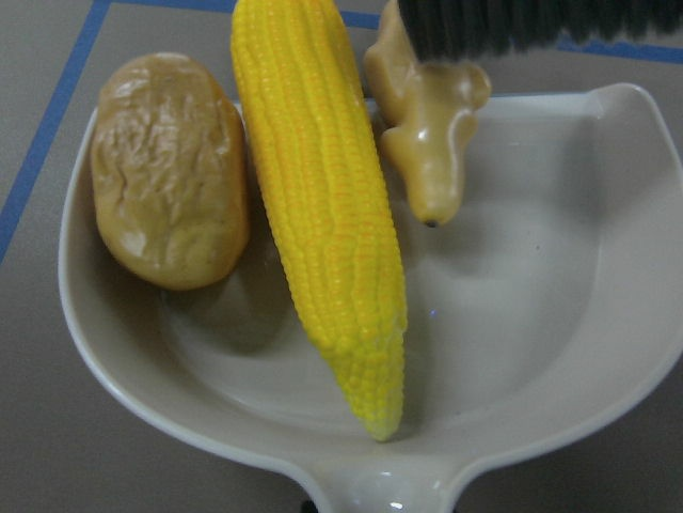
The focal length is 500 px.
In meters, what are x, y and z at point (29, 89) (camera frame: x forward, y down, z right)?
(0.255, -0.088, -0.161)

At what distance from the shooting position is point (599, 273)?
0.209 m

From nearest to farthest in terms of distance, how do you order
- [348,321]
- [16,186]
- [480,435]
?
[348,321], [480,435], [16,186]

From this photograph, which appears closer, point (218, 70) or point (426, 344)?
point (426, 344)

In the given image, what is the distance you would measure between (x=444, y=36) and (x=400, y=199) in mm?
76

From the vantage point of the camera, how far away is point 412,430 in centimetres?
19.0

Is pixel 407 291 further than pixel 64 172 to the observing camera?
No

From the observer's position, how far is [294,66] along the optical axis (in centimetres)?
18.2

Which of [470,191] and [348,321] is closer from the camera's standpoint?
[348,321]

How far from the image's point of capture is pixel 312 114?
0.177 metres

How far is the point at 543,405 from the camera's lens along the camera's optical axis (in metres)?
0.189

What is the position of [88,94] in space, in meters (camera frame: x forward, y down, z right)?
(0.252, -0.084, -0.129)

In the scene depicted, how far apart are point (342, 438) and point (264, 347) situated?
0.156ft

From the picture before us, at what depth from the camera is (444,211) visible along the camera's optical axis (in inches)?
7.22

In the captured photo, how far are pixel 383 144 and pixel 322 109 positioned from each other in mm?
32

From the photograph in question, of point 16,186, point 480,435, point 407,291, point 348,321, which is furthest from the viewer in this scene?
point 16,186

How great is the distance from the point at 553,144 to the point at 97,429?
230 millimetres

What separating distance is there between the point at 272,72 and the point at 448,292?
0.112 metres

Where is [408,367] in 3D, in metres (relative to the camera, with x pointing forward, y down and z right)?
(0.199, 0.043, 0.026)

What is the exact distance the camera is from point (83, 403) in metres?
0.199

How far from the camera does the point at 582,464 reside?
0.185m

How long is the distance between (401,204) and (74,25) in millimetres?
206

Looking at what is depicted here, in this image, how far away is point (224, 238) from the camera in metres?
0.177
